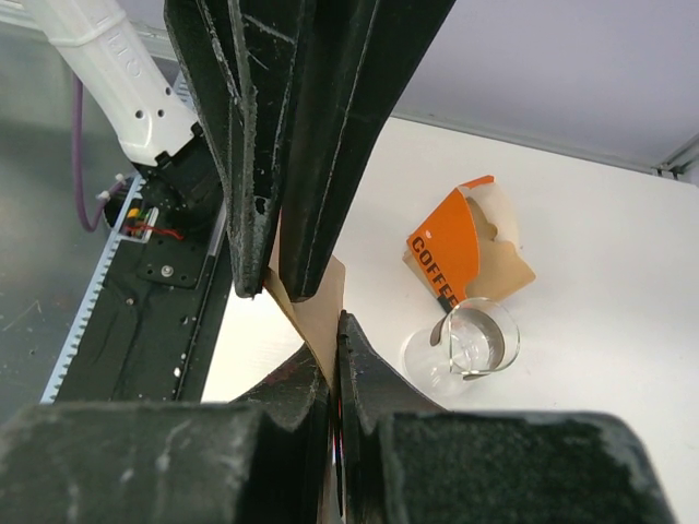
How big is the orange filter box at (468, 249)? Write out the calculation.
True size ≈ 13.7 cm
Edges: (420, 278), (516, 221)
Apparent size = √((516 - 420)² + (278 - 221)²) = 112 px
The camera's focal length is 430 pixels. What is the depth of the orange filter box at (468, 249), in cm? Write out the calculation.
Depth = focal length × true size / apparent size = 430 × 13.7 / 112 = 52.6 cm
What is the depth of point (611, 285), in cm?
60.9
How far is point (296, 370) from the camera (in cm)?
9.3
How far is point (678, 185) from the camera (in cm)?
71.1
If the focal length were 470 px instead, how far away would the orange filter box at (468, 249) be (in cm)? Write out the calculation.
Depth = focal length × true size / apparent size = 470 × 13.7 / 112 = 57.5 cm
